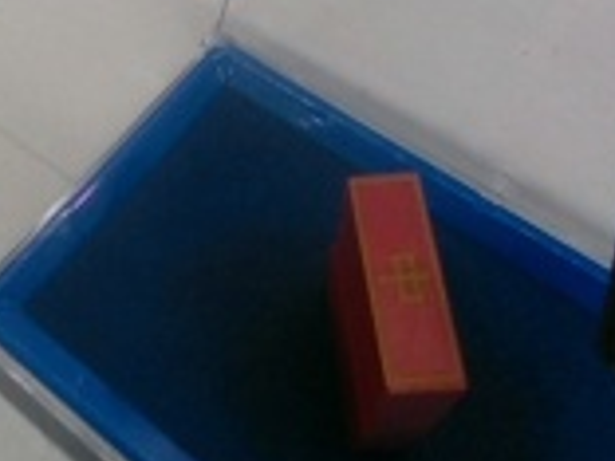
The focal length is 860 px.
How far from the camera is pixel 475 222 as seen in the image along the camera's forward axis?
0.573 ft

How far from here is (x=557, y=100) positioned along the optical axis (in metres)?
0.208

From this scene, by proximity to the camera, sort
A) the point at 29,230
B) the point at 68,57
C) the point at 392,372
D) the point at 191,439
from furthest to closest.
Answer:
the point at 68,57 → the point at 29,230 → the point at 191,439 → the point at 392,372

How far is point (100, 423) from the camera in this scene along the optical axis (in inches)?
6.07

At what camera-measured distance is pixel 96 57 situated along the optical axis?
206mm

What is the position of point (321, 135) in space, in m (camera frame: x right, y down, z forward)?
(0.002, -0.020, 0.182)

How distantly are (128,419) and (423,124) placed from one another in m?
0.095

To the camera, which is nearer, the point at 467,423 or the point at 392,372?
the point at 392,372

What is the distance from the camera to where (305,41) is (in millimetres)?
211

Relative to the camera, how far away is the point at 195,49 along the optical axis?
20.9 centimetres

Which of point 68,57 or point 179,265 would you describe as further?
point 68,57

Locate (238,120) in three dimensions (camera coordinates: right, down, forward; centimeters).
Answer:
(-1.5, -2.4, 18.4)

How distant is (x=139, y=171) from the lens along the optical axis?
6.93 inches

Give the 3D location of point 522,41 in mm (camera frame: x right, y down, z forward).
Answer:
(49, -45, 214)

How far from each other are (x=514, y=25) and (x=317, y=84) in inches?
1.95

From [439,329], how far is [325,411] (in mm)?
37

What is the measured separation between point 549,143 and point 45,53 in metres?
0.120

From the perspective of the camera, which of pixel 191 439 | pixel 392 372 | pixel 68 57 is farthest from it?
pixel 68 57

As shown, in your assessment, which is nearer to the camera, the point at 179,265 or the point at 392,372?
the point at 392,372

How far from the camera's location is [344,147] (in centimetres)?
18.1

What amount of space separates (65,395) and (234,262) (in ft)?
0.135

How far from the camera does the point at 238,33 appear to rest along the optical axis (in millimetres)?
212

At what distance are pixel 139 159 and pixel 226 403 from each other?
0.175ft
